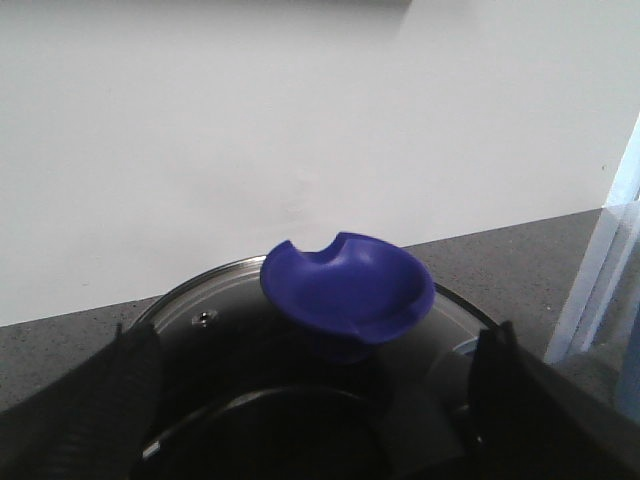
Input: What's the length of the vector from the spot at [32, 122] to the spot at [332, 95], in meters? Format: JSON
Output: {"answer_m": 0.243}
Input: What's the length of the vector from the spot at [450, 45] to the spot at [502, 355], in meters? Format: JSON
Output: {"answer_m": 0.451}
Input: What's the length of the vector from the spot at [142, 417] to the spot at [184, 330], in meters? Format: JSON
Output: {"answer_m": 0.121}
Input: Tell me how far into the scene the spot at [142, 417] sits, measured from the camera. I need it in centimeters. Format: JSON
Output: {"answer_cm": 9.2}
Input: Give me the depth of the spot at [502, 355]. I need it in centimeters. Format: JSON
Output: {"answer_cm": 9.0}
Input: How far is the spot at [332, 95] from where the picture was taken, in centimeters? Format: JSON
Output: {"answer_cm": 45.3}
